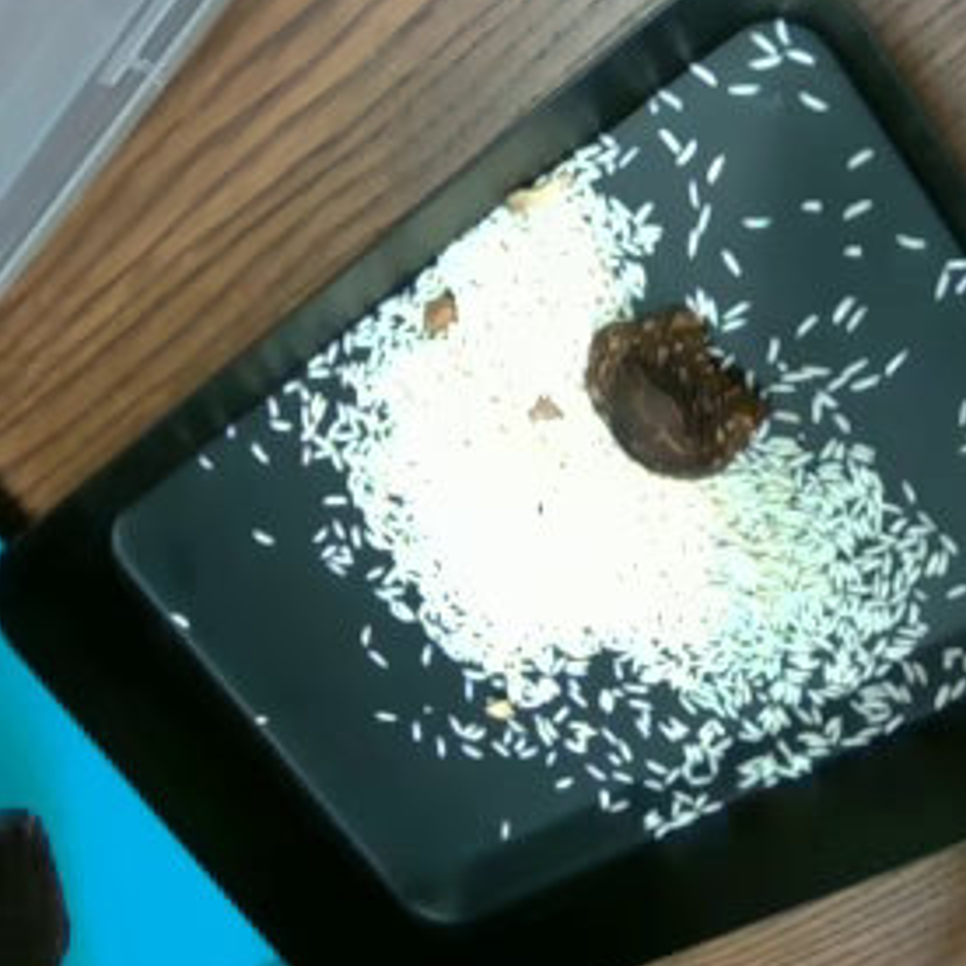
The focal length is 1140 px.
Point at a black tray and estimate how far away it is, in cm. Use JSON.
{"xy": [435, 922], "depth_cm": 36.1}
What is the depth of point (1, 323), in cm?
32.6
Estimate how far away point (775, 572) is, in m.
0.287
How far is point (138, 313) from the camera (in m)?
0.312
